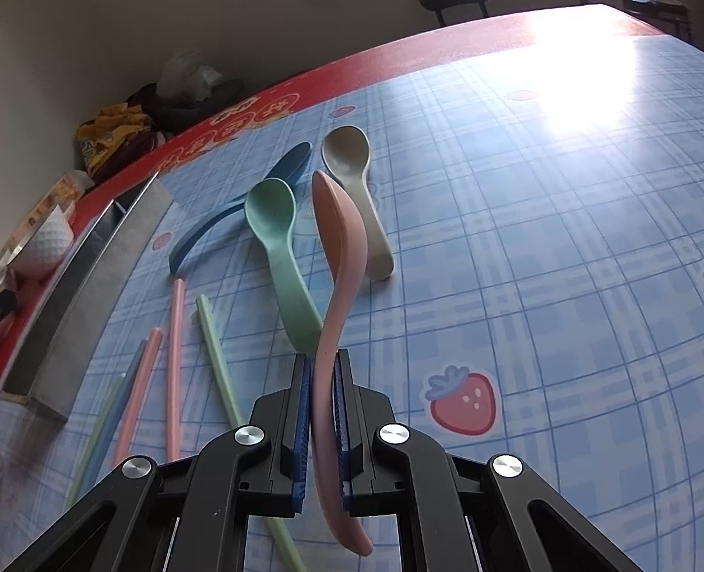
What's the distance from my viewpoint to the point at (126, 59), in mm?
1018 millimeters, roughly.
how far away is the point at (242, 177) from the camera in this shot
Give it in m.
Its depth is about 0.324 meters.
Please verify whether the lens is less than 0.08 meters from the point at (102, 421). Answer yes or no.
no
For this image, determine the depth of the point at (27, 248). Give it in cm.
39.1 centimeters from the camera.
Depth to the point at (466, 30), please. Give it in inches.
I'd say 16.3 inches.
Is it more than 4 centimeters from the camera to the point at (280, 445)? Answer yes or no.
yes
